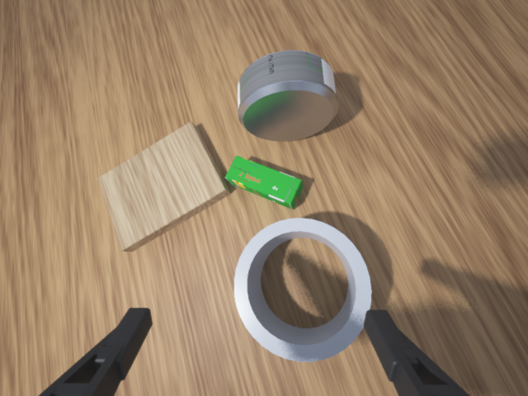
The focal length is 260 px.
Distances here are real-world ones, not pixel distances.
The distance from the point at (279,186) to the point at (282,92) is 78 millimeters.
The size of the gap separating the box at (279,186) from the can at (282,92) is 24 millimeters.
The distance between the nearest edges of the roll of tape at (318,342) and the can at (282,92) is 87 millimeters.
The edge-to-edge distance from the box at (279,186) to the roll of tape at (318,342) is 16 millimeters.
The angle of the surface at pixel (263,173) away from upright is 90 degrees.
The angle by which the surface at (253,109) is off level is 89 degrees.
